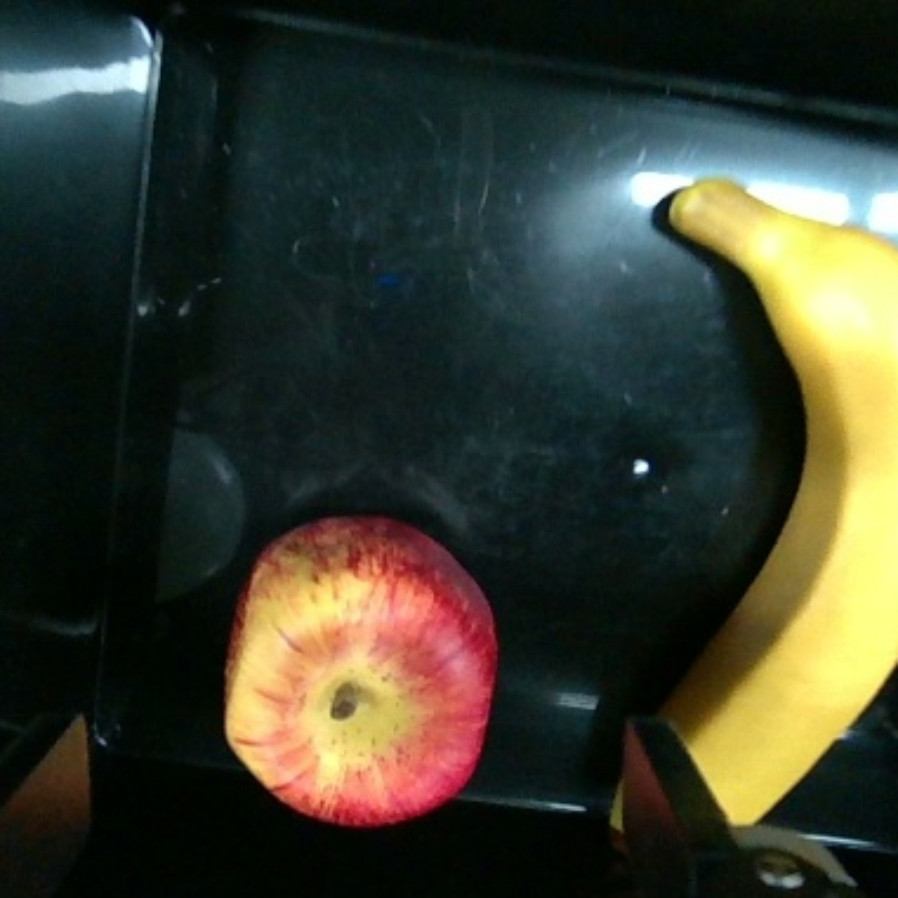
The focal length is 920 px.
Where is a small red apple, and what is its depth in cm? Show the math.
Pixel: (361, 670)
Endpoints: (360, 517), (360, 826)
Size in the image = 826 − 517 = 309 px
Real size ≈ 7.4 cm
Depth = focal length × real size / size in the image = 920 × 7.4 / 309 = 22.0 cm
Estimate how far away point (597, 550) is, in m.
0.268
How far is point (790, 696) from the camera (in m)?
0.232
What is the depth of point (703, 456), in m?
0.263
